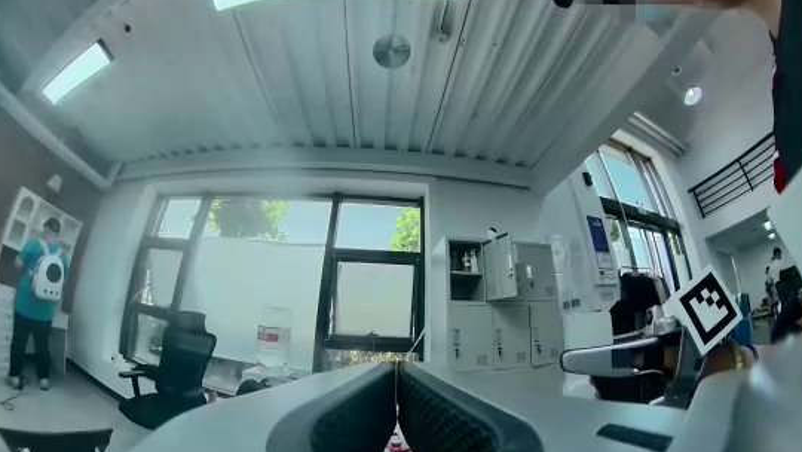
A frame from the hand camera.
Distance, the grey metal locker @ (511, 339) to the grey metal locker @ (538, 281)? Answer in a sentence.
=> From the grey metal locker @ (511, 339) to the grey metal locker @ (538, 281) it is 527 mm.
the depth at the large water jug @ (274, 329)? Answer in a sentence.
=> The range from the camera to the large water jug @ (274, 329) is 1515 mm.
